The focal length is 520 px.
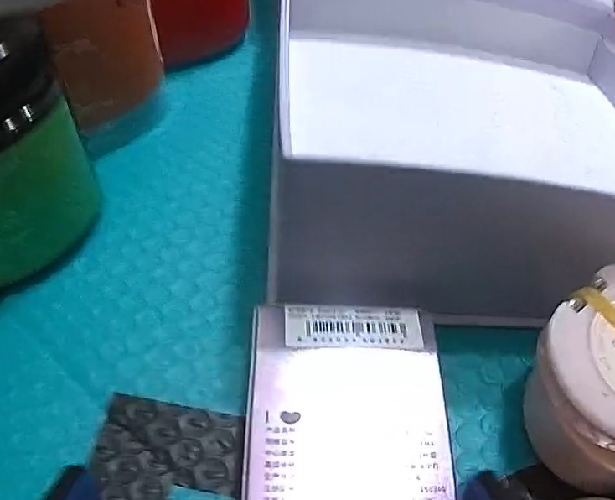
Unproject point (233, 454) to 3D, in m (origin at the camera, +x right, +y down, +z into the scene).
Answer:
(-0.019, 0.053, 0.125)

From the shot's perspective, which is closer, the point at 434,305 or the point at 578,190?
the point at 578,190

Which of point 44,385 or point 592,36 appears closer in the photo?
point 44,385

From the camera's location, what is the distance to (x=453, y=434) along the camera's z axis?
133 mm

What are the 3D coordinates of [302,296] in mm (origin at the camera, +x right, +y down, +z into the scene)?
(-2, 14, 150)

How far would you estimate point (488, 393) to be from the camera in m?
0.143

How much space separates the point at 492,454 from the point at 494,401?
0.057ft

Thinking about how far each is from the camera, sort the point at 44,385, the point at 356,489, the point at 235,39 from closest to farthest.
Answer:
1. the point at 356,489
2. the point at 44,385
3. the point at 235,39

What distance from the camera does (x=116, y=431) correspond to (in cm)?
12.6

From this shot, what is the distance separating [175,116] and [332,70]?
0.290 ft

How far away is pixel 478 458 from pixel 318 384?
50 mm

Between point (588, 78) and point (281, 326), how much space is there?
12.16 inches

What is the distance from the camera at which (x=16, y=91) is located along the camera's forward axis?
0.127 m

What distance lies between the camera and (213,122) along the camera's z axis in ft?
0.757

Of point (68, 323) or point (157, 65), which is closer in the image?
point (68, 323)

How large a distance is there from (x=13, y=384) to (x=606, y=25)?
0.388 metres

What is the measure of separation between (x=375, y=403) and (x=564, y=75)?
291mm

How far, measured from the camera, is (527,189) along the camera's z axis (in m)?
0.122

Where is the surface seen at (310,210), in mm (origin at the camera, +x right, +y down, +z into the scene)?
(1, -10, 127)

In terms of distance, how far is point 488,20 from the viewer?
296mm

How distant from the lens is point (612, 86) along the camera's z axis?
0.290 m

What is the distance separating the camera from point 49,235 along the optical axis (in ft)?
0.508

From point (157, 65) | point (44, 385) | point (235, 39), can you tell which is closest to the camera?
point (44, 385)
